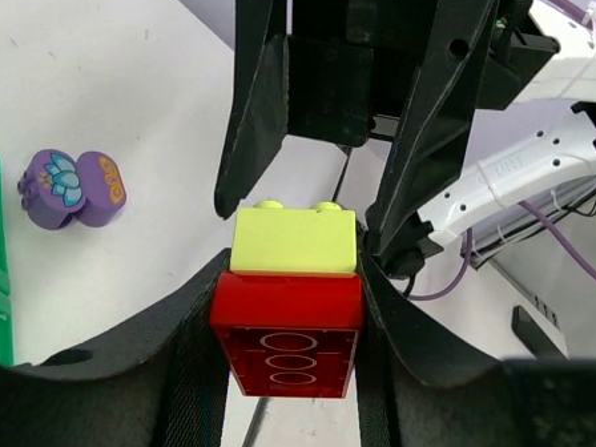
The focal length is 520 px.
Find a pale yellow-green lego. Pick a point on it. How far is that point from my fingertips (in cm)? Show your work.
Where the fingertips would meet: pixel (294, 259), depth ≈ 14.9 cm
Pale yellow-green lego: pixel (280, 241), depth ≈ 13.2 cm
Ahead = object depth - fingertip depth = 13.2 - 14.9 = -1.7 cm
Right of the fingertips ≈ -0.3 cm
Down from the fingertips ≈ -0.7 cm
Straight-line distance = sqrt(ahead^2 + right^2 + down^2) = sqrt((-1.7)^2 + (-0.3)^2 + (-0.7)^2) = 1.9 cm
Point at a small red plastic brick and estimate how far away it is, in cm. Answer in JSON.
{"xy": [288, 333], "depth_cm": 11.8}
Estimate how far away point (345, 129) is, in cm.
24.9
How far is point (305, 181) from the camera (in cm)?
73.6
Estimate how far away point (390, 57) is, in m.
0.23
